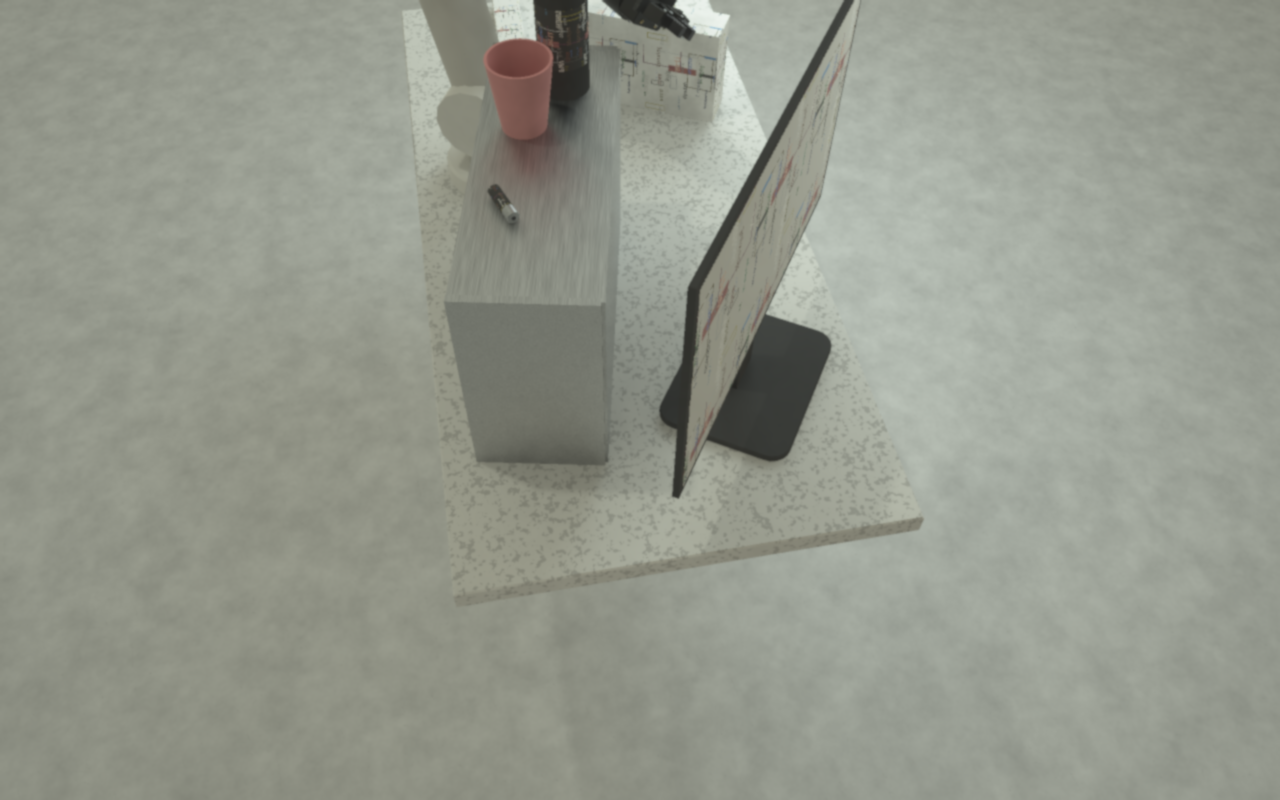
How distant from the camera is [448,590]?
179.2 cm

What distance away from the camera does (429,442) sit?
198.3 cm

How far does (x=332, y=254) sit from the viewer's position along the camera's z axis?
229.1 cm

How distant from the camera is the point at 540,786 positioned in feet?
5.218

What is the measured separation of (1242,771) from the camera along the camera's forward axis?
63.79 inches

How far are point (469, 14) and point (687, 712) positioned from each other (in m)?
1.112

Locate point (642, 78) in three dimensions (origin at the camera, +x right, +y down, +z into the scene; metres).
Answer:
(0.004, -0.502, 1.583)

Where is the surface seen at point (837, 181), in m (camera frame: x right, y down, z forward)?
(0.481, -0.532, 2.467)

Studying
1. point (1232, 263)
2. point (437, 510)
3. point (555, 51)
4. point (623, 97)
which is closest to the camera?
point (555, 51)

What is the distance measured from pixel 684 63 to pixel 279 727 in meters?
1.232

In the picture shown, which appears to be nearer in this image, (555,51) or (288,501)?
(555,51)

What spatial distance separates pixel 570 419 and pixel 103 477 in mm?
1231

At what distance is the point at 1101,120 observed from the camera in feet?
8.616

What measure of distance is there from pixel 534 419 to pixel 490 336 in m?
0.146

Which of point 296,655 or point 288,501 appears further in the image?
point 288,501

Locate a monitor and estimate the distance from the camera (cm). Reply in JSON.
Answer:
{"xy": [752, 283], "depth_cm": 106.0}

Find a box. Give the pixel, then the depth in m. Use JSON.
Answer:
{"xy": [667, 61], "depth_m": 1.545}

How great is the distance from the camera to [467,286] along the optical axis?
1.002 meters

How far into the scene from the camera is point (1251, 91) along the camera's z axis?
2.711m
